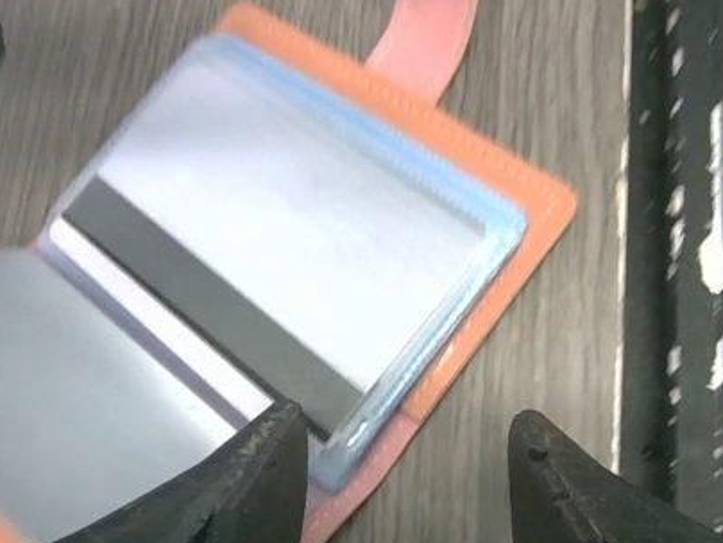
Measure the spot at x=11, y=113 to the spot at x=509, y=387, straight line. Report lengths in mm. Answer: Approximately 152 mm.
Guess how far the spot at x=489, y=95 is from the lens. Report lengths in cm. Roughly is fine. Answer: Approximately 18 cm.
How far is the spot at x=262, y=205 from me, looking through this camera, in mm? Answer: Approximately 173 mm.
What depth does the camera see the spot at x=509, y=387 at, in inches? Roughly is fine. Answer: Approximately 6 in.
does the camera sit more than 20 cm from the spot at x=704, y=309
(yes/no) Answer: No.
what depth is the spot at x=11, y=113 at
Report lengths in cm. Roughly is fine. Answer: Approximately 22 cm.
